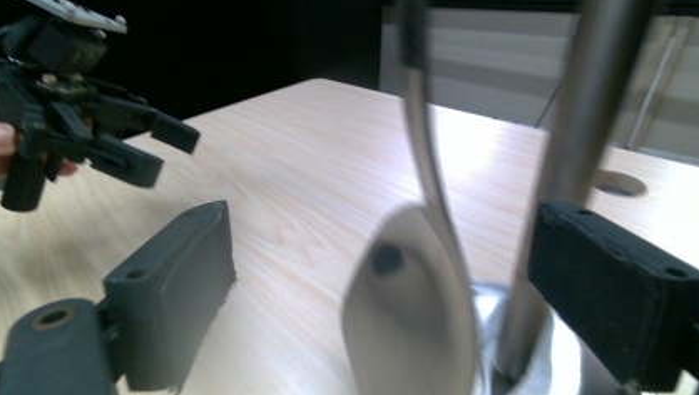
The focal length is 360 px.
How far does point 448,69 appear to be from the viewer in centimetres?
140.3

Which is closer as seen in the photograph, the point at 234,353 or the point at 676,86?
the point at 234,353

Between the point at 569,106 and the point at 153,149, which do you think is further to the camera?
the point at 153,149

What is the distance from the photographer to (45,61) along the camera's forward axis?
0.772 ft

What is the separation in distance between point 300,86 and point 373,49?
704 mm

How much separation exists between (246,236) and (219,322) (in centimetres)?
9.2

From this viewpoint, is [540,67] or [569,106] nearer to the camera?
[569,106]

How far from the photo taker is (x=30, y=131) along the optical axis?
0.676 feet

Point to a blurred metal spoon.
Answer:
[415, 303]

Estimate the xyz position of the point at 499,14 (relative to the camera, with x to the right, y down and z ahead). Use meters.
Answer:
(0.504, -0.618, 1.218)

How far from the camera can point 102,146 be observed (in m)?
0.230

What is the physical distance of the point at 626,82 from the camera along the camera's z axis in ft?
0.346

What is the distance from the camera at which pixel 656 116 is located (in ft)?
3.743

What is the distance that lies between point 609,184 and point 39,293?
511 millimetres

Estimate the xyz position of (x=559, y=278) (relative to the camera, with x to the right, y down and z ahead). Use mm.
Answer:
(49, 19, 86)

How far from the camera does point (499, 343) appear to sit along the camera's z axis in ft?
0.597

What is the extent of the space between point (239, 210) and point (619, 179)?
38.1 centimetres

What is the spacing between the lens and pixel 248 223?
34.1 centimetres
